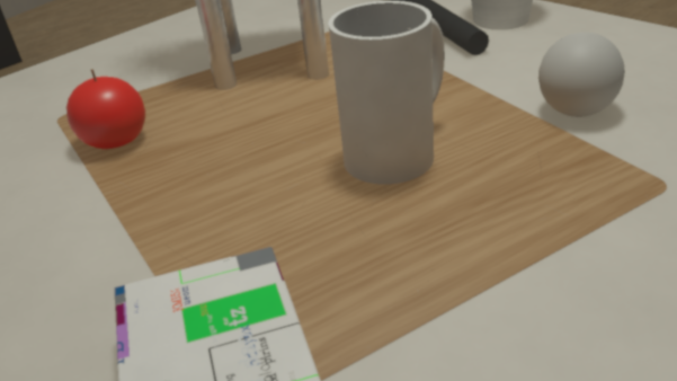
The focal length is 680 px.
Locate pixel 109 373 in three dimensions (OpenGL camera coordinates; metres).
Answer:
(-0.126, -0.101, -0.376)

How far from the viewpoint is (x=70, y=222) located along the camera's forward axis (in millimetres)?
504

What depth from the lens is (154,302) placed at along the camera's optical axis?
1.202 feet

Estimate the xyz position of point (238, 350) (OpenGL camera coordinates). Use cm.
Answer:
(-4.9, -7.8, -33.1)

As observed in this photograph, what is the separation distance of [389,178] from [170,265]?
0.546ft

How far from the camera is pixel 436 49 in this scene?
0.53m

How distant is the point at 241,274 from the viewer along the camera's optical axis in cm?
37.8

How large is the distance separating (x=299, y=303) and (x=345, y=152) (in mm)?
147

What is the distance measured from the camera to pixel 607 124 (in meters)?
0.54

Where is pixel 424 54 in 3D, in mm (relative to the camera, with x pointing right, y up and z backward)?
(58, 91, -461)

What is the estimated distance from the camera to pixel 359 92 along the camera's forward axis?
0.47 meters

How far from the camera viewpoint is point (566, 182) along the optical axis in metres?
0.48

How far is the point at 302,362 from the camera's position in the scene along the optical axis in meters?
0.32

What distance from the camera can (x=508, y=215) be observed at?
0.46 metres
